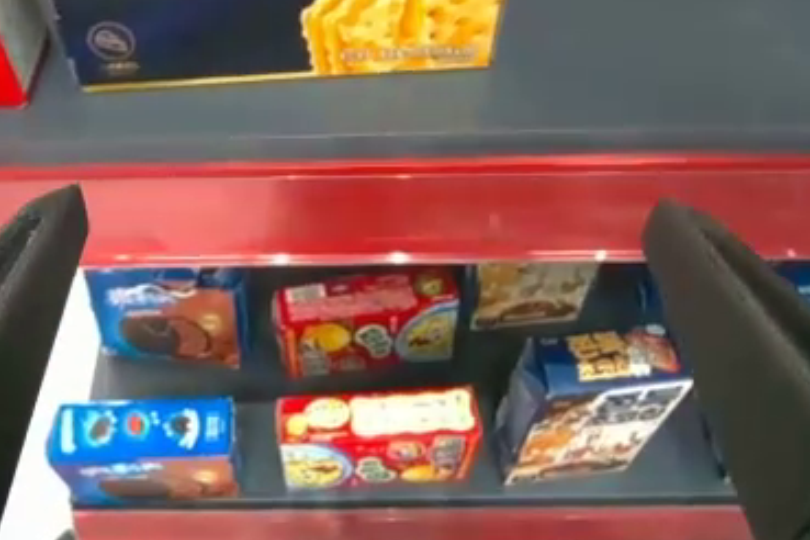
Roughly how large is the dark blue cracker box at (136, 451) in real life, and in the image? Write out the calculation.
True size ≈ 13.0 cm
Edges: (49, 455), (233, 448)
Size in the image = √((233 − 49)² + (455 − 448)²) = 184 px
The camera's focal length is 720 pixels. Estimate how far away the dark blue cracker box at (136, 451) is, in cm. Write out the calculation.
Depth = focal length × true size ÷ size in the image = 720 × 13.0 ÷ 184 = 50.9 cm
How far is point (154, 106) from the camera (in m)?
0.261
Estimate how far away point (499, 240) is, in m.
0.264
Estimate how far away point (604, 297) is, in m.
0.624
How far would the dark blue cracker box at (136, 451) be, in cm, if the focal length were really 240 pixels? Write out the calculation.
Depth = focal length × true size ÷ size in the image = 240 × 13.0 ÷ 184 = 17.0 cm
